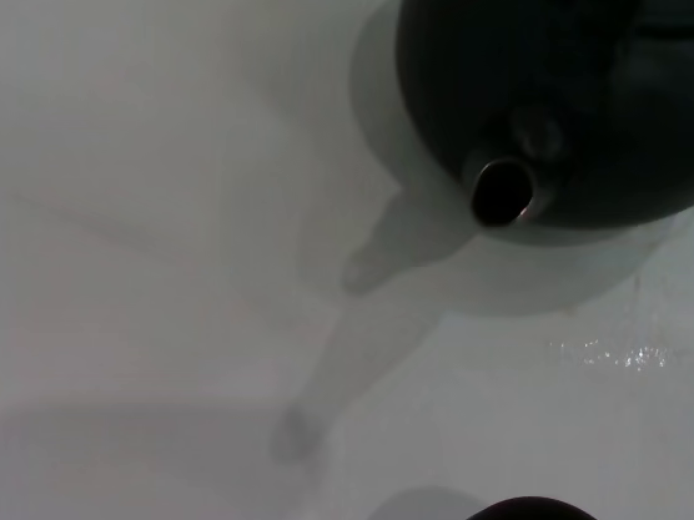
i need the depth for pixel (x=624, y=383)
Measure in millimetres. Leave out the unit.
235

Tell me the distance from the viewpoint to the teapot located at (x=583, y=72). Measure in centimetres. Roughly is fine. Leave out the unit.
17

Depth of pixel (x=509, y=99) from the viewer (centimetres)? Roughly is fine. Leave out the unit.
18

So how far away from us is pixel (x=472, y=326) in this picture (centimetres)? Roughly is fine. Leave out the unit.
24

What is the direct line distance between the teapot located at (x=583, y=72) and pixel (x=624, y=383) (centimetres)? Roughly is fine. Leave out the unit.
11

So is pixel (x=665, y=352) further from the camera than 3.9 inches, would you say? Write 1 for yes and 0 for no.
1

